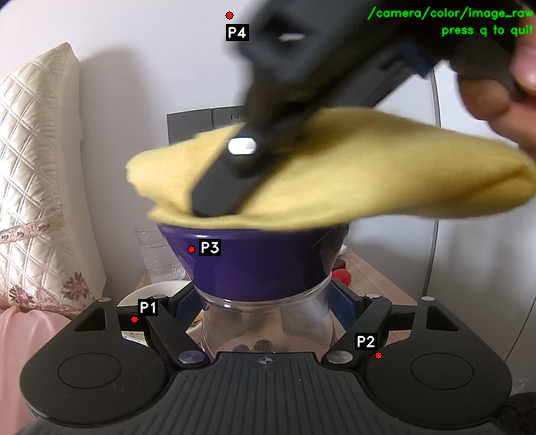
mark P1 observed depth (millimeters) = 85
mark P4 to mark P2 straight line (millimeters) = 787
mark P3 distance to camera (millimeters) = 86
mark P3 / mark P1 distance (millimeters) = 39
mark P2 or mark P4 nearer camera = mark P2
